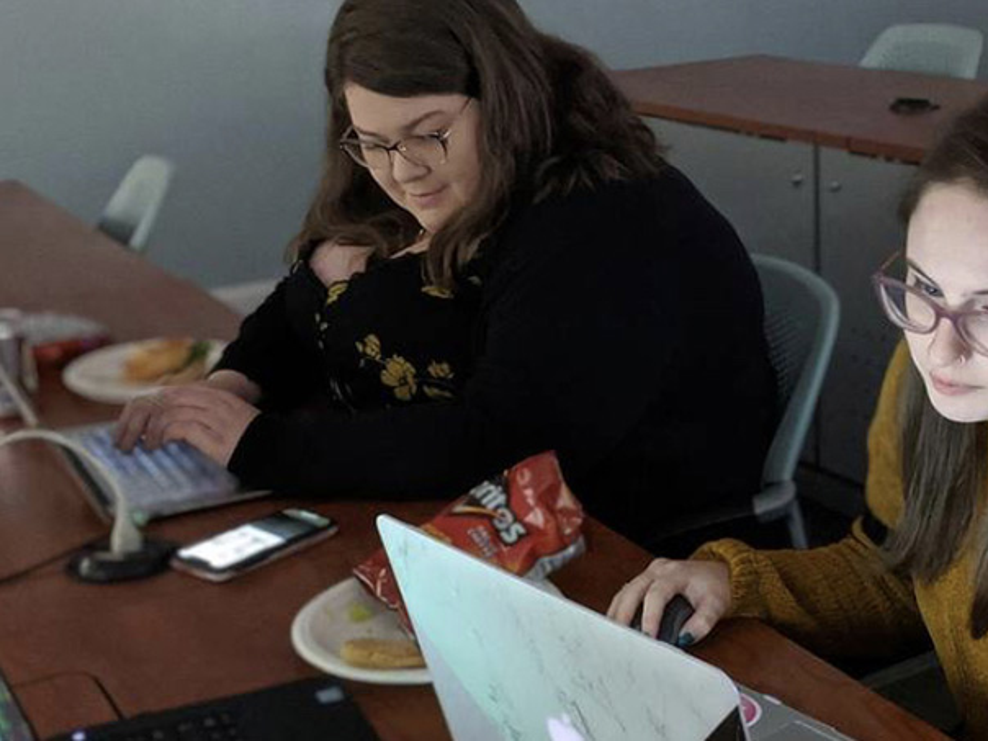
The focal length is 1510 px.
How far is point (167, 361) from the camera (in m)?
1.897
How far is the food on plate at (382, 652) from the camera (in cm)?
118.4
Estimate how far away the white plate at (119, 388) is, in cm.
186.9
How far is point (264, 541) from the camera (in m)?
1.406
